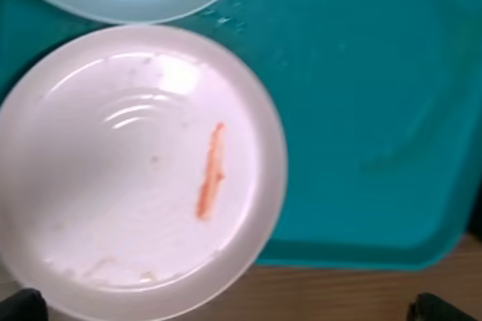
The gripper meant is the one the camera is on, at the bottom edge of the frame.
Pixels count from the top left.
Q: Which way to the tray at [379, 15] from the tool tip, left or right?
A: right
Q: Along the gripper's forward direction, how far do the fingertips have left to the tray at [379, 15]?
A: about 27.1 centimeters
